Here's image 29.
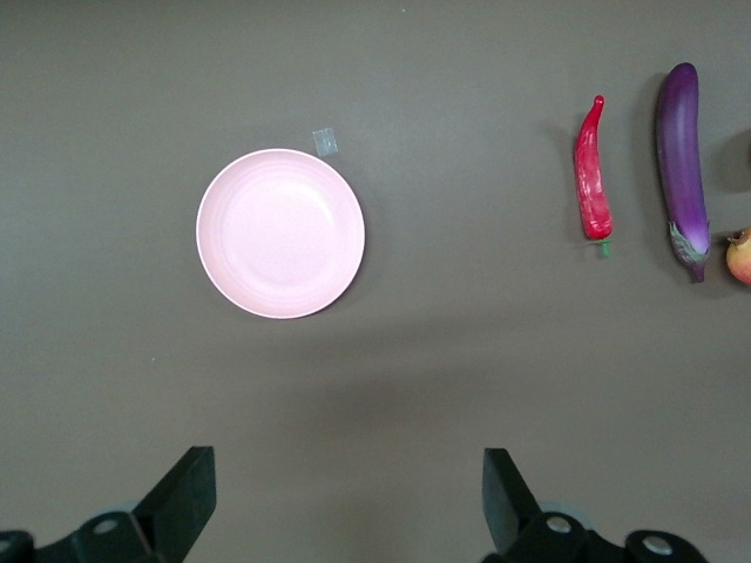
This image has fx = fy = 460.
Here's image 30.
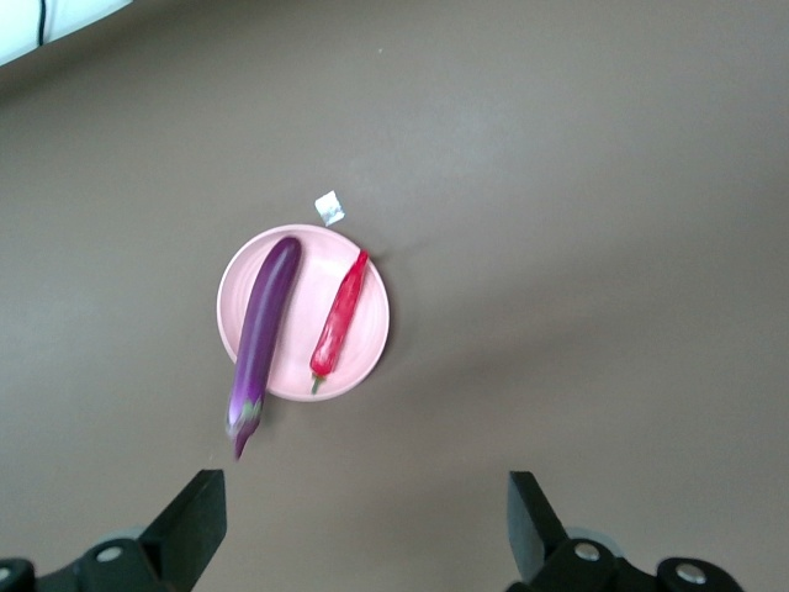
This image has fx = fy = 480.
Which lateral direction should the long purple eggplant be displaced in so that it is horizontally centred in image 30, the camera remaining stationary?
Right.
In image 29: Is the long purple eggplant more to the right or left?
Right.
